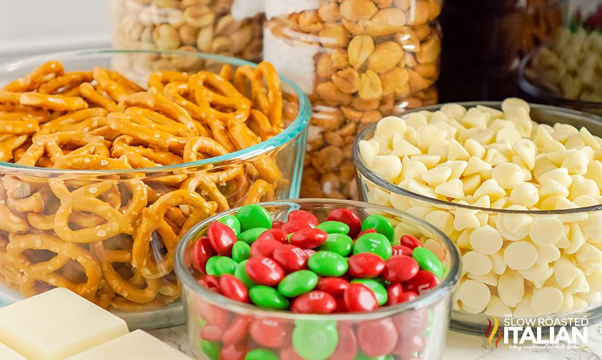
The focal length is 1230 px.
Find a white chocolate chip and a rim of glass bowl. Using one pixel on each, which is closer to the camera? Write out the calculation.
White chocolate chip: at (520, 255), depth ≈ 42.0 cm
Rim of glass bowl: at (343, 316), depth ≈ 36.3 cm
Comparison: 36.3 < 42.0
Closer to the camera: rim of glass bowl
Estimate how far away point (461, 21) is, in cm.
57.2
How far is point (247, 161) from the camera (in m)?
0.450
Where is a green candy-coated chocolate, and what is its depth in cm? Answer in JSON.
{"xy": [268, 298], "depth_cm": 37.3}
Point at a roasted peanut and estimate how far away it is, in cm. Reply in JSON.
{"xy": [385, 57], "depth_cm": 50.3}
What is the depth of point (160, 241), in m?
0.435
